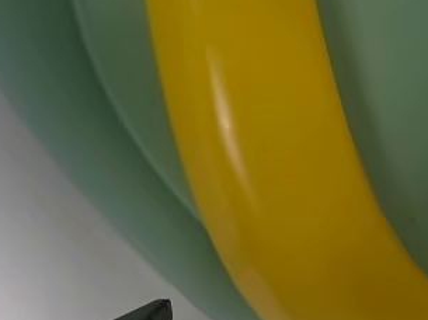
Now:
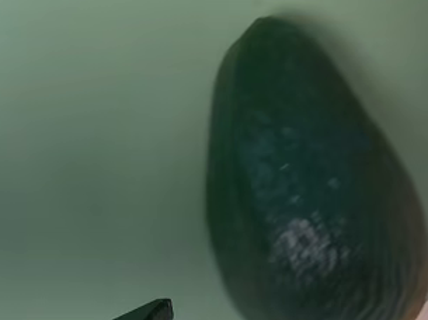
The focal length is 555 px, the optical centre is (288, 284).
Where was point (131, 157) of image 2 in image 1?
out of view
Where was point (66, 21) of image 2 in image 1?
out of view
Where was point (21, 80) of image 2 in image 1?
out of view
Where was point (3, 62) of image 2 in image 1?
out of view
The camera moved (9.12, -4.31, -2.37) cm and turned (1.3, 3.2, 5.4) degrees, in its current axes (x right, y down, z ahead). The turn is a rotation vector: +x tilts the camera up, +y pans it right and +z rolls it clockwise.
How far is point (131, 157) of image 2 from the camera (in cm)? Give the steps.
Match in image 1: out of view, so can't triangulate
Depth ~ 16.6 cm
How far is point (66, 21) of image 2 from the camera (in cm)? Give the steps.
Match in image 1: out of view, so can't triangulate
Depth ~ 15.0 cm
